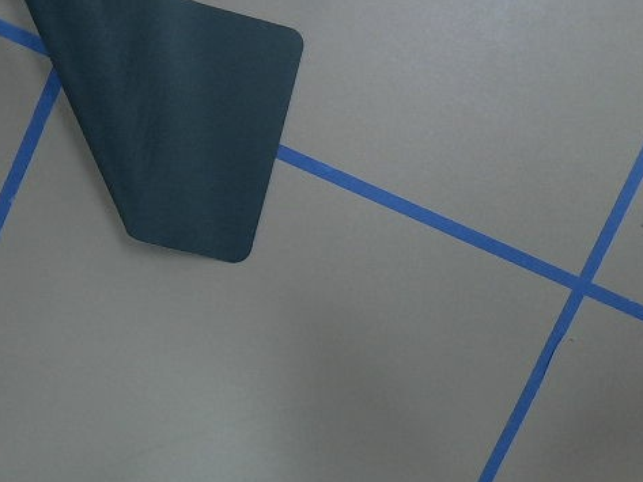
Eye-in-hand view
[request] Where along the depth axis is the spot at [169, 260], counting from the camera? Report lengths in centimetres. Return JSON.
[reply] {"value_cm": 43.2}
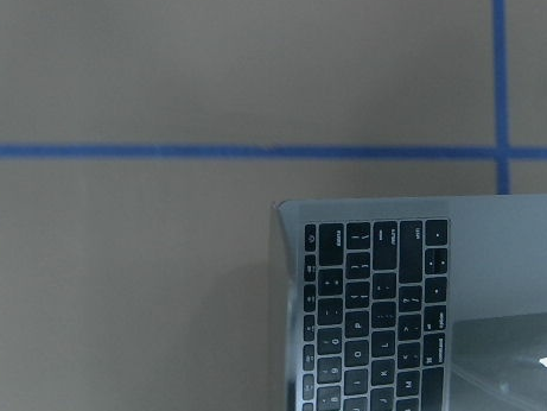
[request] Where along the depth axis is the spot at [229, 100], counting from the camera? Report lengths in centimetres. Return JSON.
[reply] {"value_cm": 40.9}
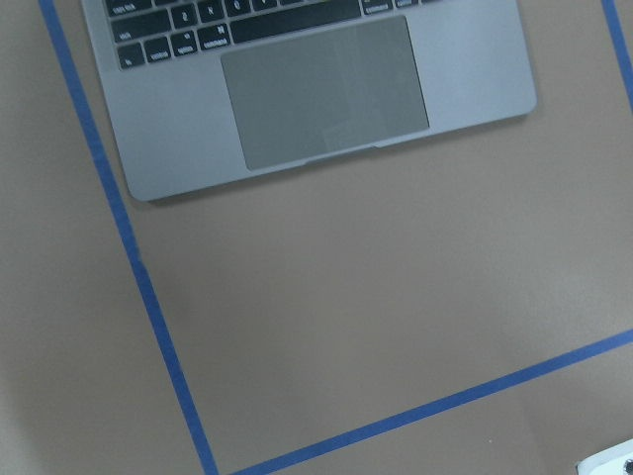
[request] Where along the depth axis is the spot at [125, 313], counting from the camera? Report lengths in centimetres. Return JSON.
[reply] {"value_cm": 33.5}
